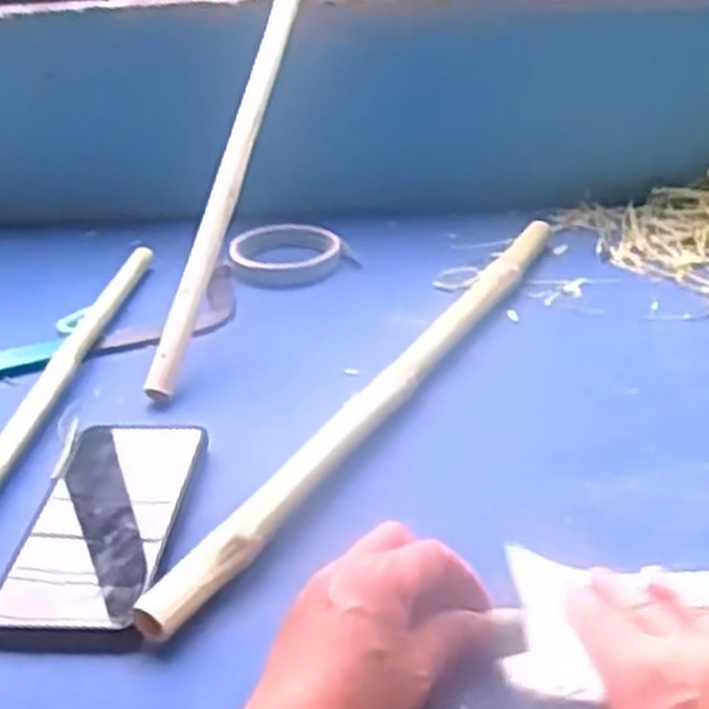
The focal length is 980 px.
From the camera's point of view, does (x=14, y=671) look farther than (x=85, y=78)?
No

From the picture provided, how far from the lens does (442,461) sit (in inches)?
21.63

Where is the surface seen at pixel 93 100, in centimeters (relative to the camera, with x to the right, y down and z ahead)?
(-23.5, -22.8, 89.1)

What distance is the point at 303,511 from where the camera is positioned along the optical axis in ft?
1.659

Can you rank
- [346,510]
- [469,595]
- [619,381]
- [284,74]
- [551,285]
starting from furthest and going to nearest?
[284,74], [551,285], [619,381], [346,510], [469,595]

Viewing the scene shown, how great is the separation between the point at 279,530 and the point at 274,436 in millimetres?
123

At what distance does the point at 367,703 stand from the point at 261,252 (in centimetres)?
51.0

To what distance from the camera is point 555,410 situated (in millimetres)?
599

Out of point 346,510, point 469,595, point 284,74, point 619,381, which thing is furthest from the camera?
point 284,74

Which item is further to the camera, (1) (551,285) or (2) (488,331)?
(1) (551,285)

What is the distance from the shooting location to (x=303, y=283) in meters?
0.787

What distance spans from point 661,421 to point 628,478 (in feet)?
0.212

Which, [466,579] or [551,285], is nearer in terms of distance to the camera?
[466,579]

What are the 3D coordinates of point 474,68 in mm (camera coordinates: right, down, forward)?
(104, -246, 851)

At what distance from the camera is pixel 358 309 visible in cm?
75.0

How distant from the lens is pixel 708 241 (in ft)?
2.615

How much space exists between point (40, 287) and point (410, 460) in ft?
1.412

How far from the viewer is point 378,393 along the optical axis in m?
0.602

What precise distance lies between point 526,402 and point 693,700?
0.279m

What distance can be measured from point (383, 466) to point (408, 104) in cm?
42.4

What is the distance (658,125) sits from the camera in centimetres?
86.1

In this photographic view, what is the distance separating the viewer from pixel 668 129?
0.862 metres

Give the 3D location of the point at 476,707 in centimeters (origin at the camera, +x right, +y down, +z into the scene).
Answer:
(5.2, 15.2, 41.5)
